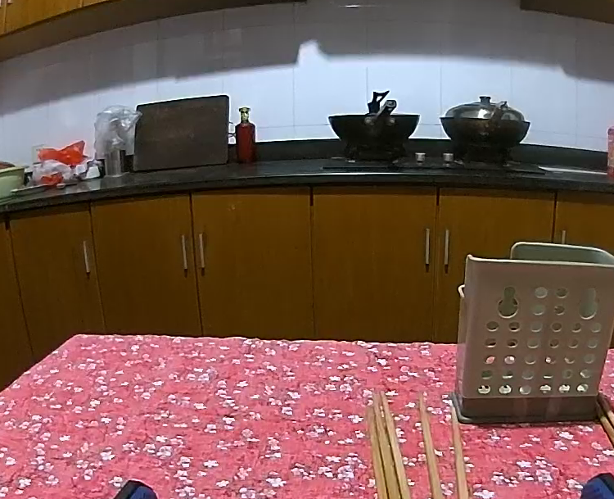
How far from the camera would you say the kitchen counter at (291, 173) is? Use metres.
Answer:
1.56
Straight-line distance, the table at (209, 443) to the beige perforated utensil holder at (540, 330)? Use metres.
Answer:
0.28
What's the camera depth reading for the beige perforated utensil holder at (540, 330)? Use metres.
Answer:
0.36
